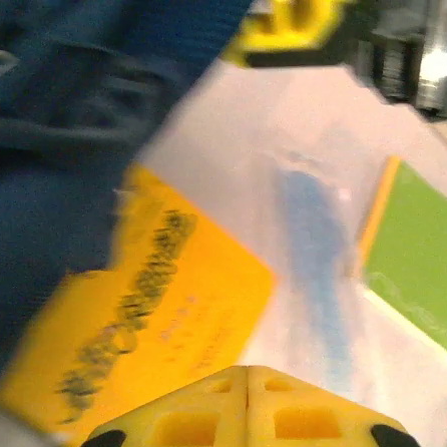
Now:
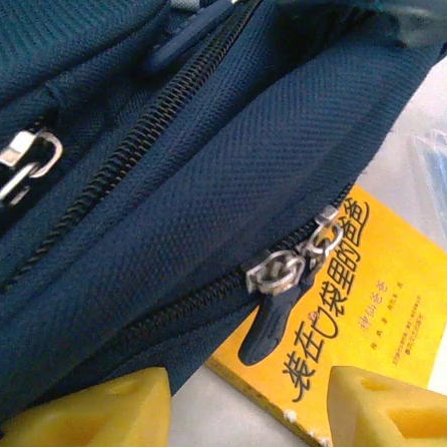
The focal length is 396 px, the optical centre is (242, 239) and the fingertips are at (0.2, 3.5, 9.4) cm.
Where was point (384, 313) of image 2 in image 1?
[190, 326]
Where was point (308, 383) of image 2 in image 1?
[88, 401]
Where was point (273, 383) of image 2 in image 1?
[44, 405]
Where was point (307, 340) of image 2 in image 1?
[96, 357]
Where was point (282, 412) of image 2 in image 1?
[49, 435]
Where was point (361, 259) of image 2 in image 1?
[177, 271]
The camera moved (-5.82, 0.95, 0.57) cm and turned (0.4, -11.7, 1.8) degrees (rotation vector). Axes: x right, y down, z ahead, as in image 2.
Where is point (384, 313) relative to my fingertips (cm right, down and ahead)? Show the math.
Match in image 1: (190, 326)
Lens distortion: small
Corrected for the turn = (190, 326) rotated by (-0.4, 11.7, -1.8) degrees = (274, 329)
Shift in x = 274 − 384 = -110 px
Pixels from centre = 274 − 242 = 32 px
Depth = (focal length × move right − pixels from centre × move ahead) ÷ shift = (396 × (-5.82) − 32 × 0.57) ÷ (-110) = (-2304.72 − 18.24) ÷ (-110) = -2322.96 ÷ (-110) = 21.1 cm
Right of the camera = (x − centre x) × depth ÷ focal length = (384 − 242) × 21.1 ÷ 396 = 7.6 cm
Down from the camera = (y − centre y) × depth ÷ focal length = (313 − 239) × 21.1 ÷ 396 = 3.9 cm
Offset = (right, down, depth) − fingertips = (7.6, 3.9, 21.1) − (0.2, 3.5, 9.4) = (7.4, 0.4, 11.7) cm
If I closed now, would that point be between the fingertips? no
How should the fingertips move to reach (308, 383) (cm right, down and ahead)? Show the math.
Match in image 1: (88, 401)
Lens distortion: small
Corrected for the turn = (88, 401) rotated by (-0.4, 11.7, -1.8) degrees = (180, 399)
Shift in x = 180 − 308 = -128 px
Pixels from centre = 180 − 242 = -62 px
Depth = (focal length × move right − pixels from centre × move ahead) ÷ shift = (396 × (-5.82) − (-62) × 0.57) ÷ (-128) = (-2304.72 − (-35.34)) ÷ (-128) = -2269.38 ÷ (-128) = 17.7 cm
Right of the camera = (x − centre x) × depth ÷ focal length = (308 − 242) × 17.7 ÷ 396 = 3.0 cm
Down from the camera = (y − centre y) × depth ÷ focal length = (383 − 239) × 17.7 ÷ 396 = 6.4 cm
Offset = (right, down, depth) − fingertips = (3.0, 6.4, 17.7) − (0.2, 3.5, 9.4) = (2.8, 2.9, 8.3) cm
If I closed now, would that point be between the fingertips? no
